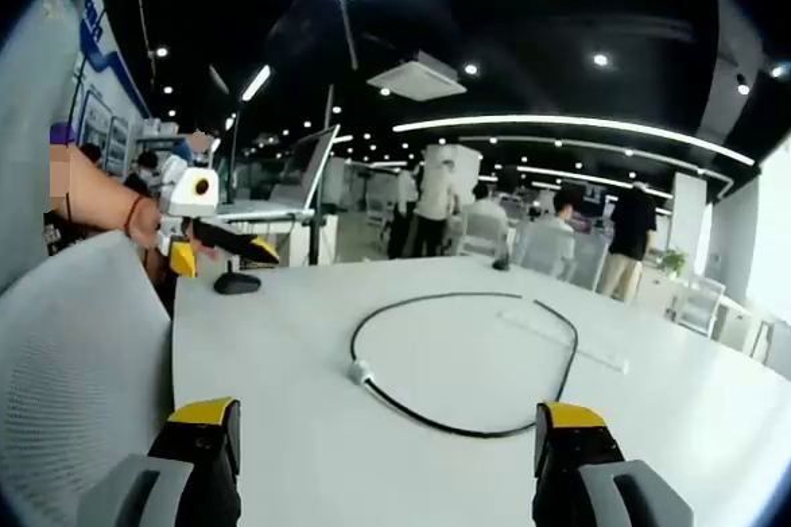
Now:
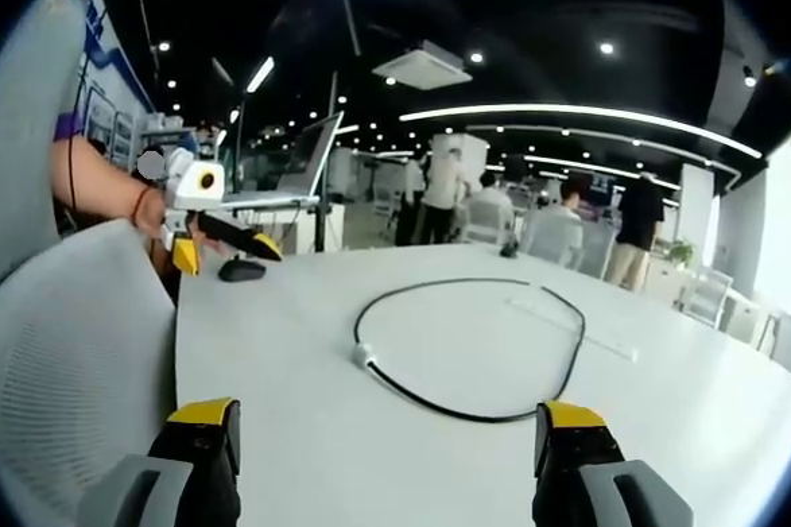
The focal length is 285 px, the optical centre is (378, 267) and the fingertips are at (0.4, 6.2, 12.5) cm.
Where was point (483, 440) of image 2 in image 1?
[478, 453]
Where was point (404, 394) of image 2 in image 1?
[401, 410]
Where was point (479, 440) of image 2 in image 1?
[474, 453]
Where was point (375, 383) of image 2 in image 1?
[371, 399]
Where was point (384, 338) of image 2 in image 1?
[380, 354]
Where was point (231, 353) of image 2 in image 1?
[227, 367]
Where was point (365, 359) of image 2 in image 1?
[362, 376]
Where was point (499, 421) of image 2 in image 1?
[494, 436]
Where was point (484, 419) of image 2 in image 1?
[479, 435]
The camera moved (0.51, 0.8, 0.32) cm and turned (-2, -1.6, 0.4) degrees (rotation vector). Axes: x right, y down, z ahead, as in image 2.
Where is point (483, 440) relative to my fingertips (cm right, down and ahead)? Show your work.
Same point in image 1: (478, 453)
Lens distortion: too large to triangulate
Estimated depth ≈ 20.7 cm
Right of the camera ≈ 9.3 cm
Down from the camera ≈ 15.3 cm
From the fingertips = (right, down, depth) − fingertips = (9.3, 15.3, 20.7) − (0.4, 6.2, 12.5) = (8.9, 9.1, 8.2) cm
Is that point where the fingertips would close? no
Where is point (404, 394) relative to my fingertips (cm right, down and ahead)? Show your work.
Same point in image 1: (401, 410)
Lens distortion: small
With the camera's turn undone = (401, 410) rotated by (2, 1.6, -0.4) degrees = (410, 398)
Disparity in x = 410 − 404 = 6 px, too small to triangulate
Estimated depth ≈ 26.3 cm
Right of the camera ≈ 2.6 cm
Down from the camera ≈ 12.6 cm
From the fingertips = (right, down, depth) − fingertips = (2.6, 12.6, 26.3) − (0.4, 6.2, 12.5) = (2.2, 6.4, 13.8) cm
Is that point where the fingertips would close? no
